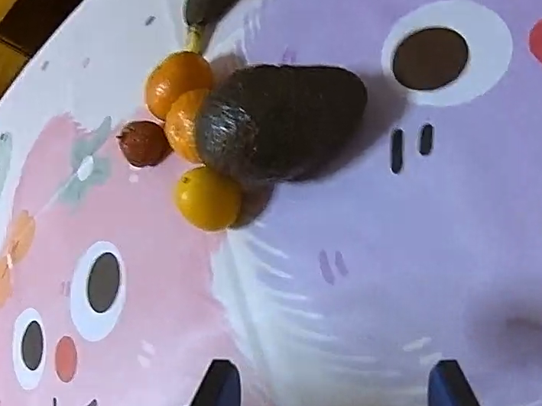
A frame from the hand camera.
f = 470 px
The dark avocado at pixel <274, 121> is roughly 53 mm across.
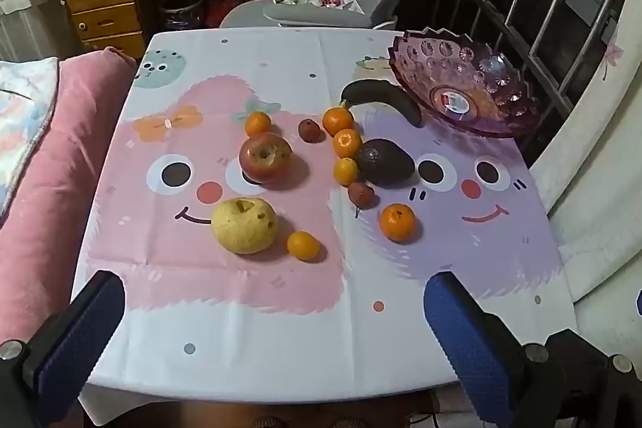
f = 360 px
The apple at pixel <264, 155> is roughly 63 mm across.
